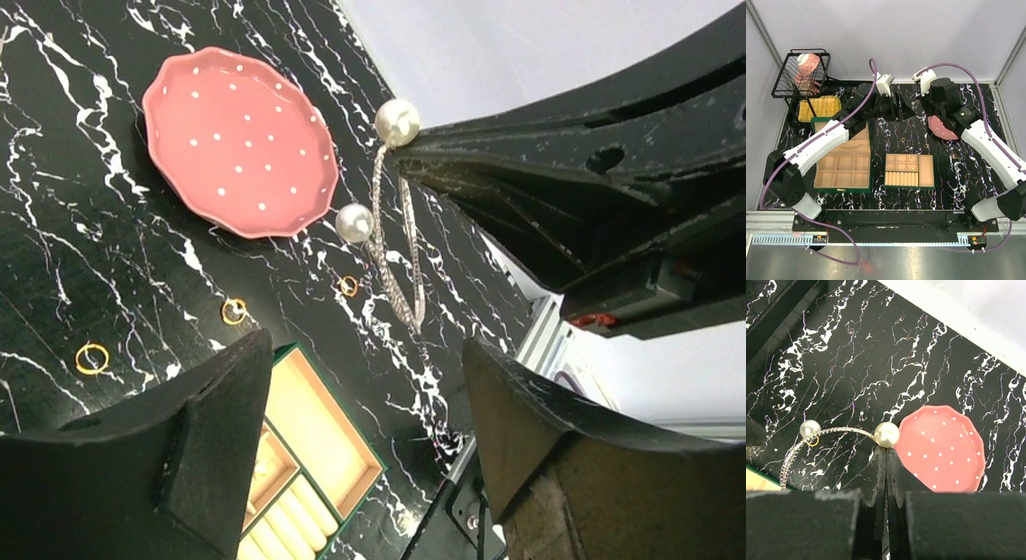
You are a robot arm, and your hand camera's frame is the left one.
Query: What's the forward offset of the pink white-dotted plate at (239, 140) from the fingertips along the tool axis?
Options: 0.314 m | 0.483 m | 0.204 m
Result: 0.314 m
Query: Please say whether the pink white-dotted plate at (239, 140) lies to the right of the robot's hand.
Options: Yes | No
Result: No
